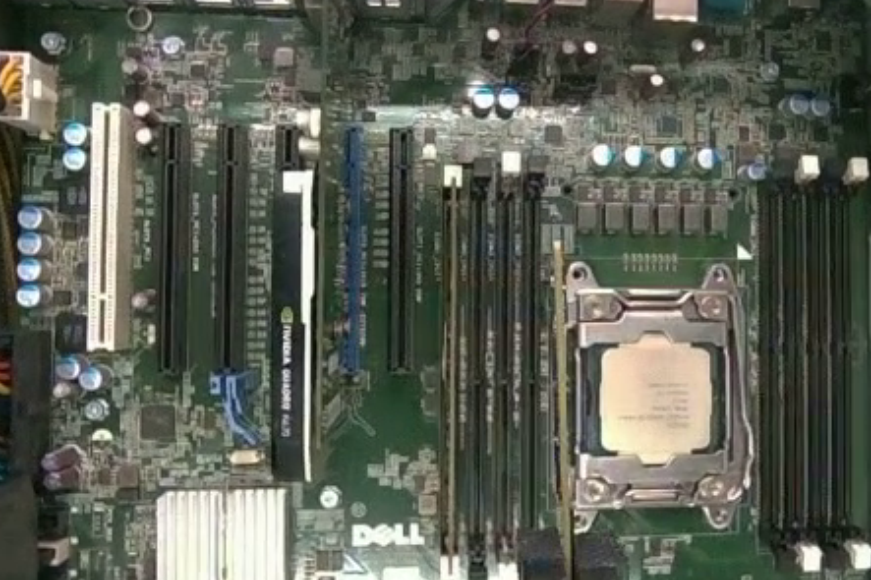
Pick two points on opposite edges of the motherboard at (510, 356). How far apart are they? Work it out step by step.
Real span ≈ 30.3 cm
Endpoints: (56, 371), (863, 345)
Span in pixels = sqrt((863 - 56)^2 + (371 - 345)^2) = 807 px
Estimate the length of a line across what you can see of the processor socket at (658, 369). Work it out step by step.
Real span ≈ 8.3 cm
Endpoints: (656, 290), (664, 506)
Span in pixels = sqrt((664 - 656)^2 + (506 - 290)^2) = 216 px
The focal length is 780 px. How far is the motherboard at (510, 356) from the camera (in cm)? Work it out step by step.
Distance = focal length * real span / span in pixels = 780 * 30.3 / 807 = 29.3 cm
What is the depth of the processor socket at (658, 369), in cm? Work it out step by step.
Distance = focal length * real span / span in pixels = 780 * 8.3 / 216 = 30.0 cm
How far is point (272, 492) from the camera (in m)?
0.277
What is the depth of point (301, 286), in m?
0.220
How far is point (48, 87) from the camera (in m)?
0.264
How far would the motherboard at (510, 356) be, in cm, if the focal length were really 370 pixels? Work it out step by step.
Distance = focal length * real span / span in pixels = 370 * 30.3 / 807 = 13.9 cm
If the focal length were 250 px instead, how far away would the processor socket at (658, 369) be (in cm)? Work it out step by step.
Distance = focal length * real span / span in pixels = 250 * 8.3 / 216 = 9.6 cm
